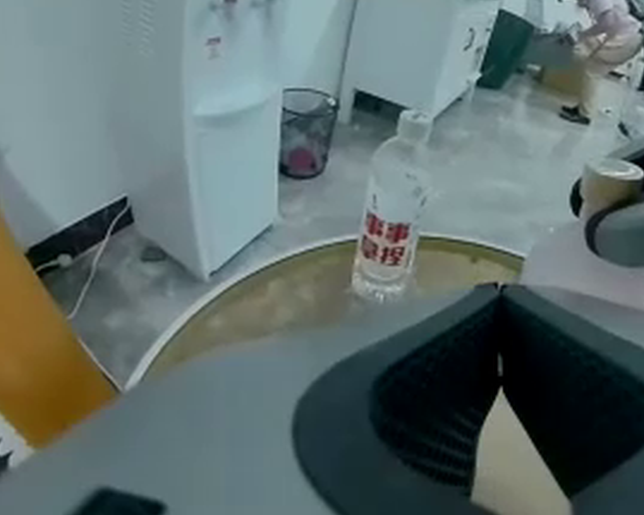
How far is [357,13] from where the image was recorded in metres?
1.437

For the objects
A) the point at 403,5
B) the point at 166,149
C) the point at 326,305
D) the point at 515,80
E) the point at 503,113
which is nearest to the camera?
the point at 326,305

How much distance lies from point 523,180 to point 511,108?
110.7 centimetres

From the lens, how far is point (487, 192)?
1492mm

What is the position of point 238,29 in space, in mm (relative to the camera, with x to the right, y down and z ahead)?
(-221, -466, 741)

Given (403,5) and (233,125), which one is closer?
(233,125)

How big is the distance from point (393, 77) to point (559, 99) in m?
2.254

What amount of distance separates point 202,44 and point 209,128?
0.182 meters

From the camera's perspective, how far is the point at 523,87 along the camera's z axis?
276.8cm

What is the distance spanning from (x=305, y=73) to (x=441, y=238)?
1.193 metres

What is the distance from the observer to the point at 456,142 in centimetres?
181.4

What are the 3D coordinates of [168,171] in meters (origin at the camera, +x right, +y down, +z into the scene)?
(-0.360, -0.175, 0.885)

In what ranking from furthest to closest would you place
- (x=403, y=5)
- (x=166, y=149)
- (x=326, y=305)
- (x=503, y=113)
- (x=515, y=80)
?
(x=515, y=80) > (x=503, y=113) > (x=403, y=5) > (x=166, y=149) > (x=326, y=305)

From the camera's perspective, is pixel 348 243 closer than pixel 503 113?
Yes

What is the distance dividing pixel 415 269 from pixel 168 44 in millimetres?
615

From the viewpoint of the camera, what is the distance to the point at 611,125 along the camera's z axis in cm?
232.9

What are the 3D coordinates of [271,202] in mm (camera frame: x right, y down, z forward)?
(-157, -163, 1198)

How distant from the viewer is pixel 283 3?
0.769m

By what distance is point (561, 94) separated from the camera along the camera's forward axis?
2.765 metres

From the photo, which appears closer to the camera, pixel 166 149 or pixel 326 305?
pixel 326 305

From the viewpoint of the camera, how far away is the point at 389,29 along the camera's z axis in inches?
55.44

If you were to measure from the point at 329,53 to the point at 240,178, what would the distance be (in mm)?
866

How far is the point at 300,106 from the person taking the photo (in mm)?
1418
